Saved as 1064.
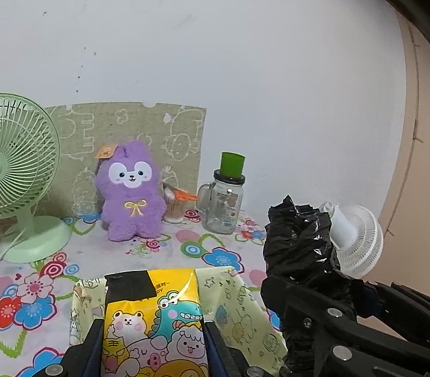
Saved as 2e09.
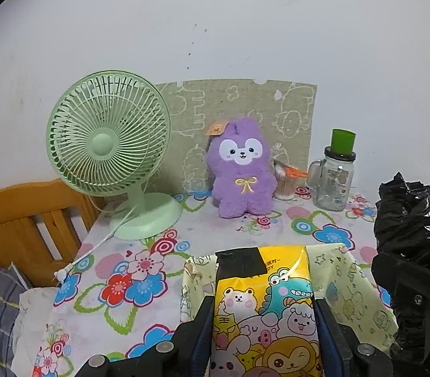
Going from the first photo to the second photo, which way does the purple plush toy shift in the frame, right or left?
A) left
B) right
B
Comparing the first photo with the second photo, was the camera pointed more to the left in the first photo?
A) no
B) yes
A
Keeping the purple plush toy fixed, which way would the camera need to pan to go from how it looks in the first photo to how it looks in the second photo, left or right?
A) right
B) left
B
